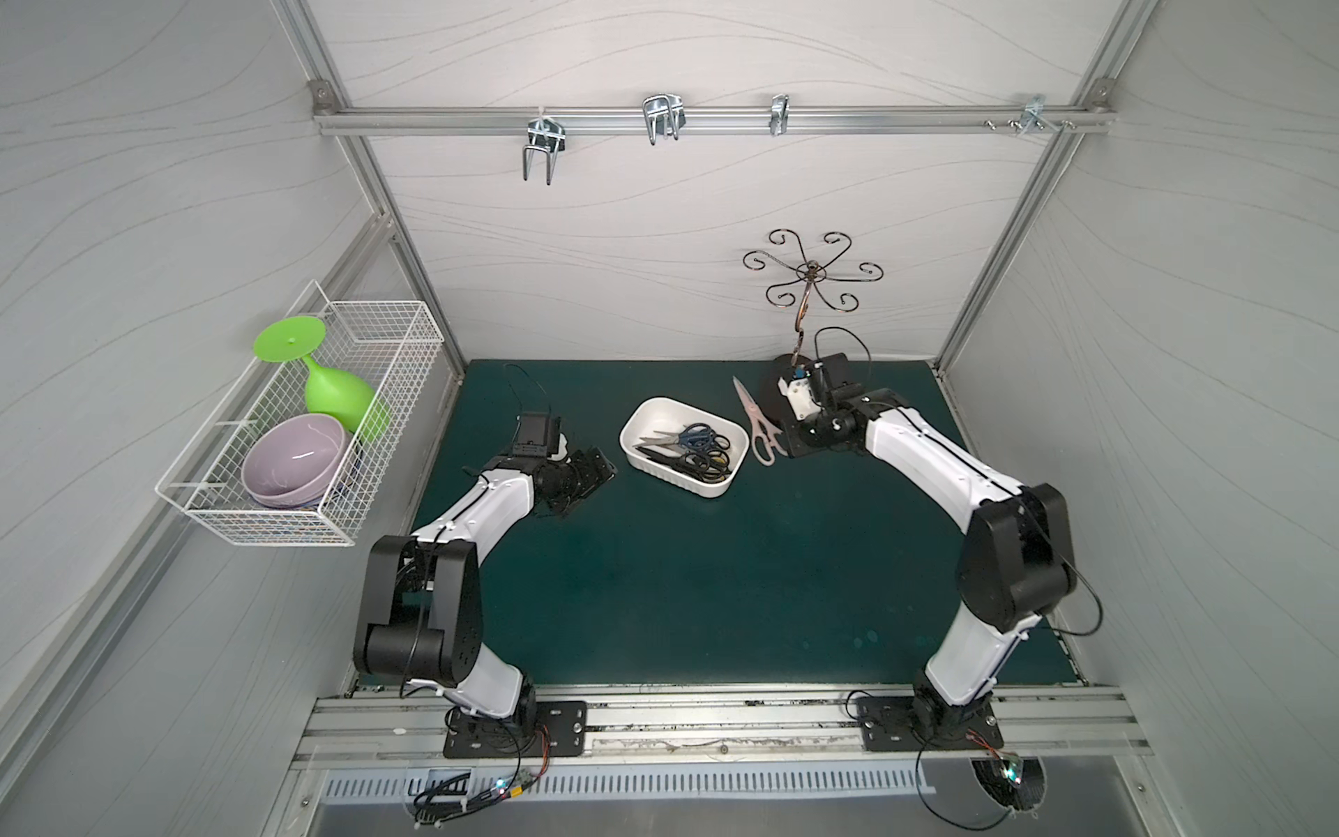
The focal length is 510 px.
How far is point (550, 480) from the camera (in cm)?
71.0
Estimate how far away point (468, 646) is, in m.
0.47
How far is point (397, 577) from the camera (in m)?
0.46
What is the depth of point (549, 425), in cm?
75.8
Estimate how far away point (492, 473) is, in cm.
64.8
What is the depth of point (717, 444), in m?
1.07
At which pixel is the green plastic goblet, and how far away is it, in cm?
(354, 403), 64.1 cm
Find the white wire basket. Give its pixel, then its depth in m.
(331, 405), 0.647 m
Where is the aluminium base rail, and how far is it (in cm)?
(392, 732), 76.6 cm
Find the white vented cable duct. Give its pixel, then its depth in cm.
(375, 789), 71.2 cm
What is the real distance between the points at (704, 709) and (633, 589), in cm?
22.0
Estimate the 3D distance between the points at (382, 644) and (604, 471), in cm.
43.1
